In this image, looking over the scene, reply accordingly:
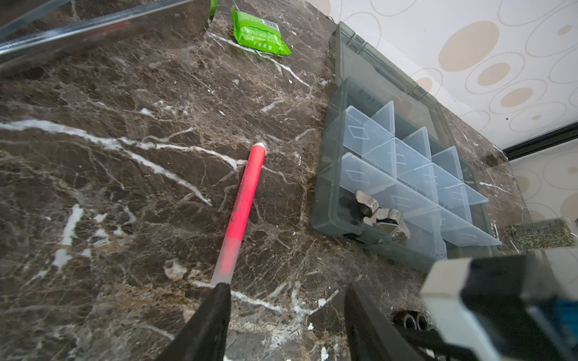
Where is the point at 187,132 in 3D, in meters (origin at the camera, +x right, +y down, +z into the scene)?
(-0.099, -0.043, 0.200)

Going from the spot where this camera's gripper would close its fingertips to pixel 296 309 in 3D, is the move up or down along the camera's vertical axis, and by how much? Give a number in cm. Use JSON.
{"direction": "down", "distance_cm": 6.3}

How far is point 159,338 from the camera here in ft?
0.464

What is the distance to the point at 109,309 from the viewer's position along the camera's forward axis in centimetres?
13.5

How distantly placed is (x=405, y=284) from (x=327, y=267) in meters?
0.124

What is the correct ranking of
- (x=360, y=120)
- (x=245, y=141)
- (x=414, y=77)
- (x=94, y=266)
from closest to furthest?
(x=94, y=266), (x=245, y=141), (x=360, y=120), (x=414, y=77)

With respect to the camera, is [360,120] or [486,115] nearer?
[360,120]

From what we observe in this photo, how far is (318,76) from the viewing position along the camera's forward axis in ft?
1.082

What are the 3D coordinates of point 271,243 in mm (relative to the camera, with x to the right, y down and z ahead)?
(-15, 59, 201)

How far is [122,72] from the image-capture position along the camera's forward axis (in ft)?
0.628

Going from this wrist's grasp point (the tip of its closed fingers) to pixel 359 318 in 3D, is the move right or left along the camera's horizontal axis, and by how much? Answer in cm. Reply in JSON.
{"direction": "right", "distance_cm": 2.8}

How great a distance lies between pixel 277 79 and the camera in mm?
283

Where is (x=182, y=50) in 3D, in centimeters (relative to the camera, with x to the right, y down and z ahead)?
(-11.8, -13.5, 22.9)

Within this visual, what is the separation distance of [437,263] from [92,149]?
256 millimetres

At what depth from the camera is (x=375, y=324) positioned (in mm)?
68

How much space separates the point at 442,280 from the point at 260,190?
6.25 inches

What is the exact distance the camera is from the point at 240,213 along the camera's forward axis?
183 mm

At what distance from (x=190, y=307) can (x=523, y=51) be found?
0.765 m

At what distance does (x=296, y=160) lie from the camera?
25.1cm

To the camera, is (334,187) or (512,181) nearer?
(334,187)

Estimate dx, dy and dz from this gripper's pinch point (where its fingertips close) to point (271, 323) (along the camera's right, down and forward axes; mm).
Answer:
(-13, 66, 82)

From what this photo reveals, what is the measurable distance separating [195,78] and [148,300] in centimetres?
20.1

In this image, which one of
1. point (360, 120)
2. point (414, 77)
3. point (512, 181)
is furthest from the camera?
point (512, 181)

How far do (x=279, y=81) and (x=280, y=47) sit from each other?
1.89 inches

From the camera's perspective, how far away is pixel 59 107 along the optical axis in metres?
0.160

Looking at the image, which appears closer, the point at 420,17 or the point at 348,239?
the point at 348,239

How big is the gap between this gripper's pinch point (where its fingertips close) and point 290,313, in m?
0.112
